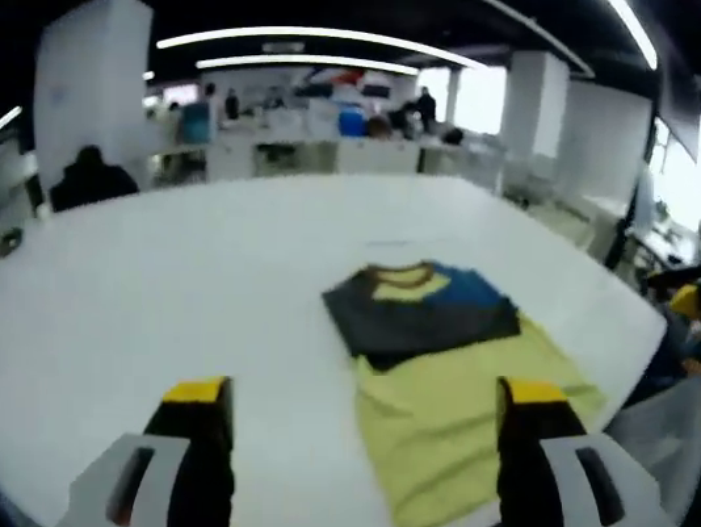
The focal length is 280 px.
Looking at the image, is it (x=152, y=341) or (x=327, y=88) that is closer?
(x=152, y=341)

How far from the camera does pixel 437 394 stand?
12.05 inches

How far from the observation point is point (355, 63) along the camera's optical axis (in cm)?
521.6

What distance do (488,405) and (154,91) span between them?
21.210 feet

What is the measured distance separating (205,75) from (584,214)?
8.125 metres

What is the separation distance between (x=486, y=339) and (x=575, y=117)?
5.130m

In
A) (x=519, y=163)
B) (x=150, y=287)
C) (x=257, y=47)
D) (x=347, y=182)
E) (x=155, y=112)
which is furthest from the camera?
(x=257, y=47)

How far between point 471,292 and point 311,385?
34.1 centimetres

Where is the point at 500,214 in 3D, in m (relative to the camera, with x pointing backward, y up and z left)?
(-0.906, 0.179, -0.547)

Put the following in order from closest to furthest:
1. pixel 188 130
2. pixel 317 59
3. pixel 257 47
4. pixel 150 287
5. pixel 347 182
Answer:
pixel 150 287 → pixel 347 182 → pixel 188 130 → pixel 257 47 → pixel 317 59

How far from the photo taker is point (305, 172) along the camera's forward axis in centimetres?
396.8

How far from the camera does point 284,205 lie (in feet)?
2.643

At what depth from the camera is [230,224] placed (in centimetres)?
68.3

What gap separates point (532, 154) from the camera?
332.4cm

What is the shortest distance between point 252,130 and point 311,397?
268.6 cm

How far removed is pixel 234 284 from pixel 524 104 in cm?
470.5

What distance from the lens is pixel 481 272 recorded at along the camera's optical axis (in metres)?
0.564

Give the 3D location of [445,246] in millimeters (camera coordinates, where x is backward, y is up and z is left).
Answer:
(-655, 42, -232)

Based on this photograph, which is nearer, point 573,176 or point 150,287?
point 150,287

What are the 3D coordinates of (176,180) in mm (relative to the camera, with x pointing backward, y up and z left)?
(-3052, 1083, 2300)

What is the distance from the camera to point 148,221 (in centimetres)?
67.9

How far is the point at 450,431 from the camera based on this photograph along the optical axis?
0.853ft
